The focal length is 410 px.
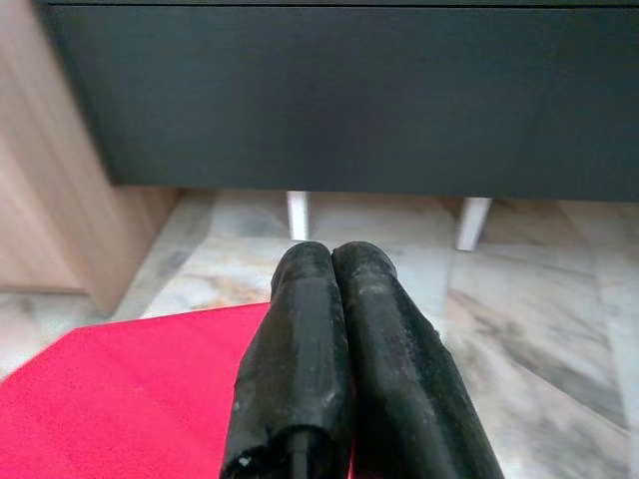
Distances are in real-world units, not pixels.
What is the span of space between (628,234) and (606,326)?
325 mm

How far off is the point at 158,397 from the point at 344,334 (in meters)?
0.207

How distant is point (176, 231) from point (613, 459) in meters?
0.969

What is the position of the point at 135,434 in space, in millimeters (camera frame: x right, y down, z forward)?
(-98, 106, 214)

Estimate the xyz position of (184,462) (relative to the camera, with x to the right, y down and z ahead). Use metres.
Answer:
(-0.068, 0.115, 0.203)

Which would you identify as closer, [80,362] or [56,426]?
[56,426]

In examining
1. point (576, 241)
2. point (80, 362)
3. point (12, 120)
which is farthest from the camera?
point (576, 241)

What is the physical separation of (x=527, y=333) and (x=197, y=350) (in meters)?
0.719

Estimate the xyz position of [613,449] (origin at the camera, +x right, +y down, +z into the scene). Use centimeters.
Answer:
(45.4, 33.0, 61.9)

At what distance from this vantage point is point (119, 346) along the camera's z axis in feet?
0.842

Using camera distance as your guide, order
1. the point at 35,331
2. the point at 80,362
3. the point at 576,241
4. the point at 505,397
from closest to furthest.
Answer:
the point at 80,362 < the point at 505,397 < the point at 35,331 < the point at 576,241

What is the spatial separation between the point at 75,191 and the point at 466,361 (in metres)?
0.758

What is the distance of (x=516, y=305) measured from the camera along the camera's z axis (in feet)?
2.695

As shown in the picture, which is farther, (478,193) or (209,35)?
(478,193)

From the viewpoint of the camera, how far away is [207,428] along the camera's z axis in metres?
0.216

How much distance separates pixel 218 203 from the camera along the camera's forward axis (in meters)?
1.104

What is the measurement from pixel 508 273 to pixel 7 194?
3.091ft

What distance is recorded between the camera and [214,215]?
3.496 ft

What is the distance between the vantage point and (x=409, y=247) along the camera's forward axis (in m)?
0.946

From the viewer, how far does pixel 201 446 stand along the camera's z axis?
0.684 feet

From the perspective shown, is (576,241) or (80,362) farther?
(576,241)

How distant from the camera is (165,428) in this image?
0.709 ft

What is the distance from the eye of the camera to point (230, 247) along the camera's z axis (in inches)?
38.13
